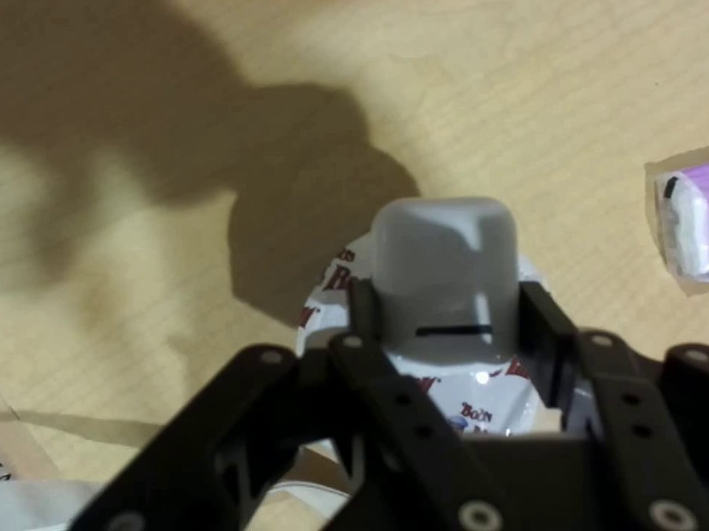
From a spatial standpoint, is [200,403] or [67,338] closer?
[200,403]

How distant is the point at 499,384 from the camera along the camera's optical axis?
20.8 cm

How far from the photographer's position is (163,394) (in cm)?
27.5

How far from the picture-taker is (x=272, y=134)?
273mm

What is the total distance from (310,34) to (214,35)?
0.047 m

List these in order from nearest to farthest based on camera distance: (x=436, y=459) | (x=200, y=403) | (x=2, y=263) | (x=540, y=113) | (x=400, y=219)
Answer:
(x=436, y=459), (x=200, y=403), (x=400, y=219), (x=2, y=263), (x=540, y=113)

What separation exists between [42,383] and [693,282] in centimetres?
35.3

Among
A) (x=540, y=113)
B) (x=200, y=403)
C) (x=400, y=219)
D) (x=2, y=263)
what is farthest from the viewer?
(x=540, y=113)

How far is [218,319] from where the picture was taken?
0.906 ft

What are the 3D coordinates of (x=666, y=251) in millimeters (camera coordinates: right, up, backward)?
(173, 8, -303)

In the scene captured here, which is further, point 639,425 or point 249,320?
point 249,320

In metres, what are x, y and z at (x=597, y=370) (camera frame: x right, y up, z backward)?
(0.050, -0.022, -0.112)

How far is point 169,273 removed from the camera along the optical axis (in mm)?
271

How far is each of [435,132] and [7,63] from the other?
8.30 inches

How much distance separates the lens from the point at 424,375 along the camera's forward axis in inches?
6.30

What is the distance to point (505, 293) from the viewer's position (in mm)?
155

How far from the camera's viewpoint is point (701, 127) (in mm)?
302

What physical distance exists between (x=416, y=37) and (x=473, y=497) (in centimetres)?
25.5

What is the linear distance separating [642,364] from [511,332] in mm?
36

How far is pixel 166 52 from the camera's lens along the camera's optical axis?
26.4cm

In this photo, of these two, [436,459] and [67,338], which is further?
[67,338]

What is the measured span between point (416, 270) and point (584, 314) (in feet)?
0.606

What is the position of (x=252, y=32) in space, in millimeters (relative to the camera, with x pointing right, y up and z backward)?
(-51, 116, -269)
